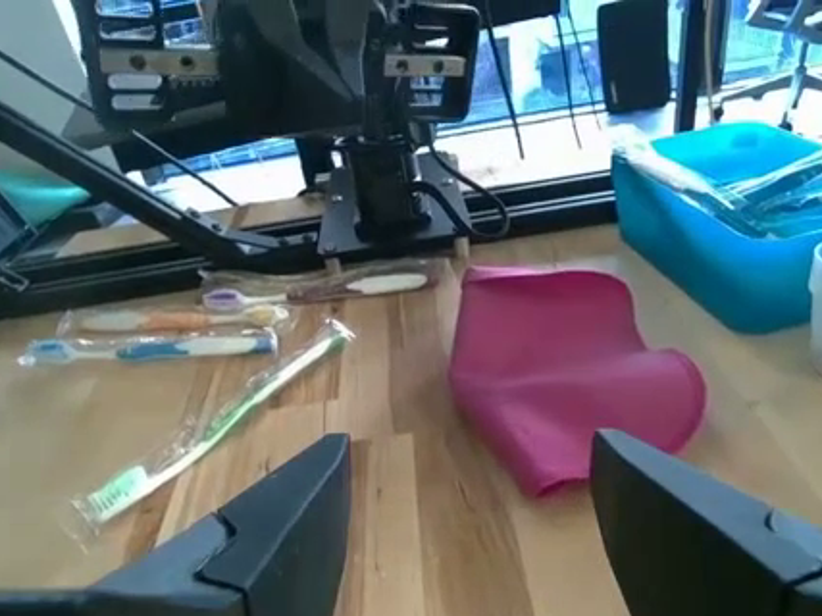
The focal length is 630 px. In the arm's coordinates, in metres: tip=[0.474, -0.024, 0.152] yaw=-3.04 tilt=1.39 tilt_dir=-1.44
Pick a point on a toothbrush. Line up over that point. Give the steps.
Toothbrush: pixel (133, 482)
Going straight down, the gripper lands: below the image
Offset right in the image ≈ -0.195 m
Offset up in the image ≈ 0.173 m
Image right, in the arm's axes = (cos(yaw), sin(yaw)) = (cos(-3.04), sin(-3.04)) = (-0.995, -0.101)
Image up, in the arm's axes = (-sin(yaw), cos(yaw)) = (0.101, -0.995)
Move = offset right * image right + offset up * image up = -0.195 * (-0.995, -0.101) + 0.173 * (0.101, -0.995) = (0.211, -0.152) m
New position = tip + move = (0.474, -0.024) + (0.211, -0.152) = (0.685, -0.176) m
Distance to move = sqrt(0.211^2 + (-0.152)^2) = 0.260 m
Lined up before the move (within 0.02 m)? 0.260 >= 0.02, so no
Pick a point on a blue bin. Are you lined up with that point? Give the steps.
Blue bin: pixel (742, 272)
Going straight down, the gripper lands: below the image
Offset right in the image ≈ 0.156 m
Offset up in the image ≈ 0.241 m
Image right, in the arm's axes = (cos(yaw), sin(yaw)) = (cos(-3.04), sin(-3.04)) = (-0.995, -0.101)
Image up, in the arm's axes = (-sin(yaw), cos(yaw)) = (0.101, -0.995)
Move = offset right * image right + offset up * image up = 0.156 * (-0.995, -0.101) + 0.241 * (0.101, -0.995) = (-0.131, -0.256) m
New position = tip + move = (0.474, -0.024) + (-0.131, -0.256) = (0.343, -0.280) m
Distance to move = sqrt((-0.131)^2 + (-0.256)^2) = 0.288 m
Lined up (within 0.02 m)? 0.288 >= 0.02, so no
